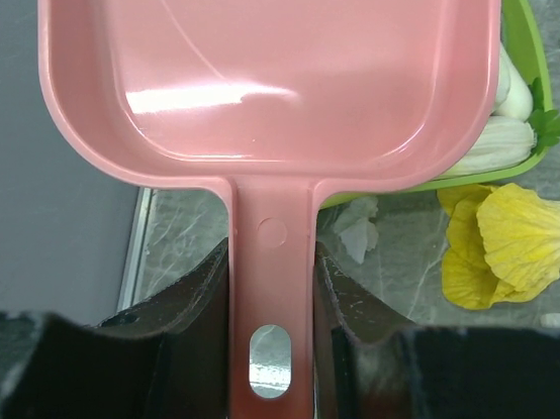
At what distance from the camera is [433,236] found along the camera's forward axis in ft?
1.537

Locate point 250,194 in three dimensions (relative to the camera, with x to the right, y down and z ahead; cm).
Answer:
(-0.9, -0.5, 12.1)

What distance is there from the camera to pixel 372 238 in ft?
1.517

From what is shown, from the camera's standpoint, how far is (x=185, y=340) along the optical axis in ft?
0.223

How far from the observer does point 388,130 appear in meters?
0.140

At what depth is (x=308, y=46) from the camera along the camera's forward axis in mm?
135

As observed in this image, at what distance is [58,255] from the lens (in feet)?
1.300

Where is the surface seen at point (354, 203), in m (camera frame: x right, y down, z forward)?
(0.089, -0.007, 0.471)

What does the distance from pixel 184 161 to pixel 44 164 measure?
28.3cm

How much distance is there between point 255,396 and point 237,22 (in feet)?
0.393

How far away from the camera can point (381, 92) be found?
0.451ft

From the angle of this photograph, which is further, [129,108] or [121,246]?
[121,246]

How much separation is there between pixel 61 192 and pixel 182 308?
361 millimetres

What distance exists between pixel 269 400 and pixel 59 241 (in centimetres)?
35.3

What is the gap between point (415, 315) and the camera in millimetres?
454

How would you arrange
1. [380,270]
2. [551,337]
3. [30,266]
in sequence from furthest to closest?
[380,270], [30,266], [551,337]

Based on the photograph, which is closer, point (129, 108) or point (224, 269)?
point (224, 269)

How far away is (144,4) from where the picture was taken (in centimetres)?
13.3

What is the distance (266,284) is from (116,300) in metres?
0.446

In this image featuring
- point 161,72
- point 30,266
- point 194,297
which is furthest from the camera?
point 30,266

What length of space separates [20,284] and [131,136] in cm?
28.5

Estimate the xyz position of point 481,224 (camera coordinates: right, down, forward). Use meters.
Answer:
(0.189, 0.014, 0.363)

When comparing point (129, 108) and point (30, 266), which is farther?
point (30, 266)
